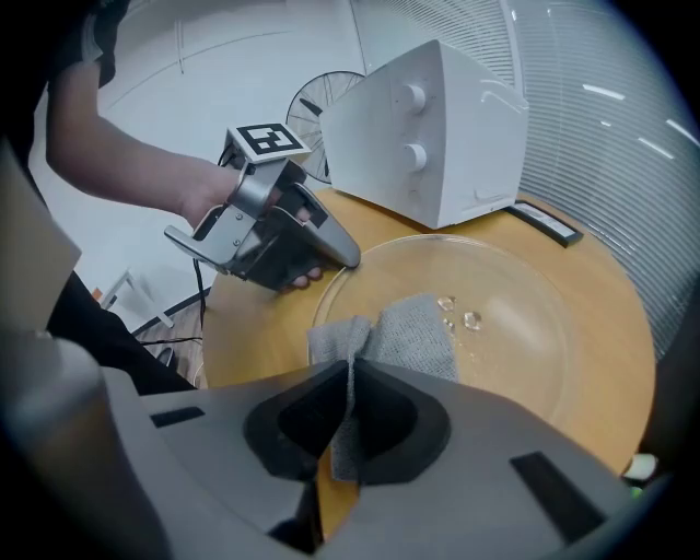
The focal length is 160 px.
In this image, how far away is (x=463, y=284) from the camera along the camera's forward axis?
0.156 m

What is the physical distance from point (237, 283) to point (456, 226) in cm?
37.2

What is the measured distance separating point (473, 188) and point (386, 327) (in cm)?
24.0

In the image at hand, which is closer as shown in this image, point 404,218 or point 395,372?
point 395,372

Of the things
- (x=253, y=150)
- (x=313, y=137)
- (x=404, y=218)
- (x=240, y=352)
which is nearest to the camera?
(x=253, y=150)

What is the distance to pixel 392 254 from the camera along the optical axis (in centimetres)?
21.2

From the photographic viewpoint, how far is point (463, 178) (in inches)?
6.92

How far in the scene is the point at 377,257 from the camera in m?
0.211

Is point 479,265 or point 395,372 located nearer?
point 395,372

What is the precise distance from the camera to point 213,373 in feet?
0.411

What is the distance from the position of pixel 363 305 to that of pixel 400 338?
0.058 m

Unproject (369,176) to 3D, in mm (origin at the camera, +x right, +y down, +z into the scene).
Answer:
(38, -214, 313)

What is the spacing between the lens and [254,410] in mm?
47

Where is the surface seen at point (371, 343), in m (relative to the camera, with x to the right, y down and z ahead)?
(0.015, 0.047, 0.114)

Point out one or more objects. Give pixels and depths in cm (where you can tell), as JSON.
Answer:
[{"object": "grey cloth", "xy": [407, 337], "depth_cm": 11.0}, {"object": "plate", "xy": [514, 317]}]

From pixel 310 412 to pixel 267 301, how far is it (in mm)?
150

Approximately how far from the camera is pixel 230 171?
11.8cm

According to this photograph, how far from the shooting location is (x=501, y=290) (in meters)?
0.138
